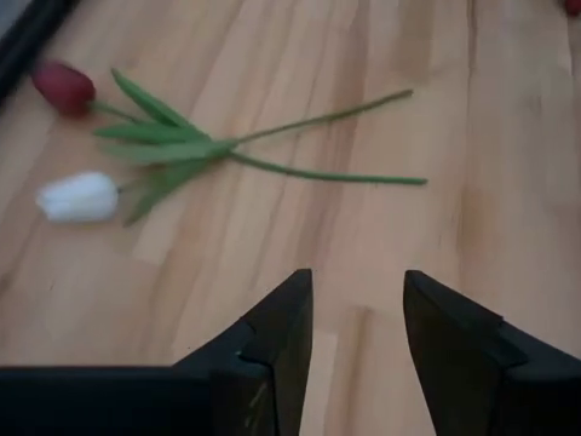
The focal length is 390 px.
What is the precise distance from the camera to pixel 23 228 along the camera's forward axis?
0.29 metres

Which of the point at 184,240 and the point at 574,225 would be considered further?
the point at 574,225

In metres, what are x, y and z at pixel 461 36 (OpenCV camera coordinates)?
(0.202, -0.213, 0.443)

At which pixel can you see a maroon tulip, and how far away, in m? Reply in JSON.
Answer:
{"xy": [63, 87], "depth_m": 0.311}

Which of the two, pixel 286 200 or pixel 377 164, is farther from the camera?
pixel 377 164

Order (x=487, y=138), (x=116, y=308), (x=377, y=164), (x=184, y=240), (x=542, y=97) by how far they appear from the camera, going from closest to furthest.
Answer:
(x=116, y=308) → (x=184, y=240) → (x=377, y=164) → (x=487, y=138) → (x=542, y=97)

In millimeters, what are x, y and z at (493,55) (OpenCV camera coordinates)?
(239, -192, 439)

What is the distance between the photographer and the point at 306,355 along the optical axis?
0.294 feet

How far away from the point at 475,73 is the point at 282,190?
0.27 metres

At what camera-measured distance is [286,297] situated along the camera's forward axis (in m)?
0.09

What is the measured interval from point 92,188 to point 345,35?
29.2cm

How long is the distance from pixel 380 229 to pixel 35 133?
282 millimetres

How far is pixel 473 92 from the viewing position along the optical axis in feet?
1.34

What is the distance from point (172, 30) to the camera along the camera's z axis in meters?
0.38

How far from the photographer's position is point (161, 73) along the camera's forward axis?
360mm

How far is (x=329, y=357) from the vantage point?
11.06 inches

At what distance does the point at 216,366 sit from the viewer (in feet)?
0.19

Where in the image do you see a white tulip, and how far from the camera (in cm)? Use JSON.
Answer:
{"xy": [78, 196], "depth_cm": 27.6}

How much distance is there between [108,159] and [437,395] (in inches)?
12.08
